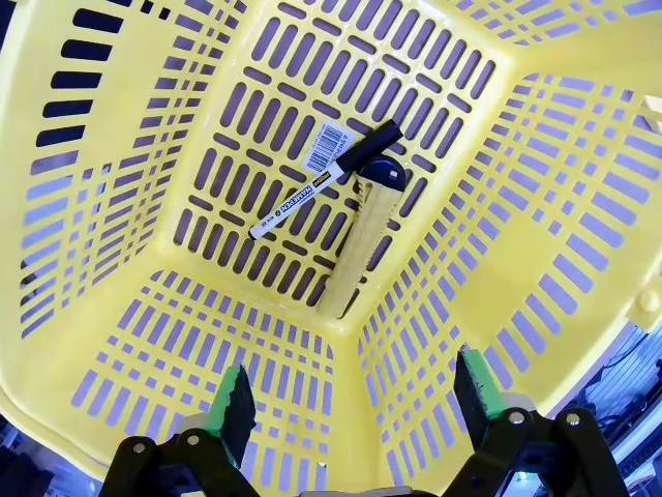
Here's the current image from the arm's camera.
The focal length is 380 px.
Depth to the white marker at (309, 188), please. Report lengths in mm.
Around 269 mm.
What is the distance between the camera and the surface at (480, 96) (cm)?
Depth: 24.9 cm.
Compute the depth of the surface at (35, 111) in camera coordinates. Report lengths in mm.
Estimated at 98 mm.
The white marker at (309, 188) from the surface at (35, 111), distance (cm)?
About 19.4 cm.
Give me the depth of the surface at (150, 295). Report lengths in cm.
Depth: 26.1 cm.
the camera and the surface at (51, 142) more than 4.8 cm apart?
Yes
